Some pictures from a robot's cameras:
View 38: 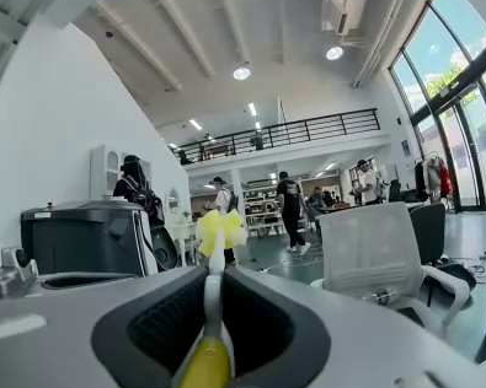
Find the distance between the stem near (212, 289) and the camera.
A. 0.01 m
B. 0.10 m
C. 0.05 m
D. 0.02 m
B
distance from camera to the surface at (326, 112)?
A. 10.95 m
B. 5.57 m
B
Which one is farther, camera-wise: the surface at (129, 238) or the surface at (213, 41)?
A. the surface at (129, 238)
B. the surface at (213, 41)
B
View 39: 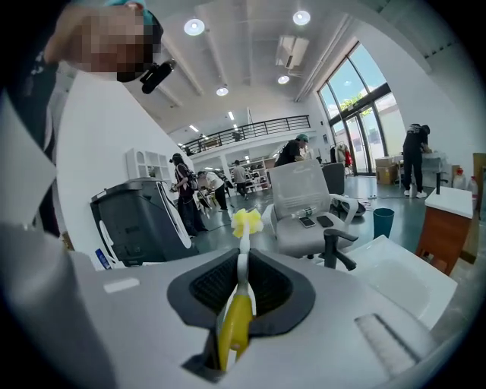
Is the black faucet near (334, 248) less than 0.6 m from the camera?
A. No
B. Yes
B
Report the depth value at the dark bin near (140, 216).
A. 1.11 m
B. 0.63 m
B
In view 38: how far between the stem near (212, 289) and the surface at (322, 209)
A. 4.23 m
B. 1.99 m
A
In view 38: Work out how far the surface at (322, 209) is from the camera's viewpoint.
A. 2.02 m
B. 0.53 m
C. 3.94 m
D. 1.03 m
C
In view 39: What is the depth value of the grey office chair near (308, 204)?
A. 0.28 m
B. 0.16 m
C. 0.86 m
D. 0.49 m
C
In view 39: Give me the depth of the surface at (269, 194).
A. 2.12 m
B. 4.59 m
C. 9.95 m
B
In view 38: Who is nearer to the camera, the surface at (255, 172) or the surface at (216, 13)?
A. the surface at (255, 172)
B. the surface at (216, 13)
B
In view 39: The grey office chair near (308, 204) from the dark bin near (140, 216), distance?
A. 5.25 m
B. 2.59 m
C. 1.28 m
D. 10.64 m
C
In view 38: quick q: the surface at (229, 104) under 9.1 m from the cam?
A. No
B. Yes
B
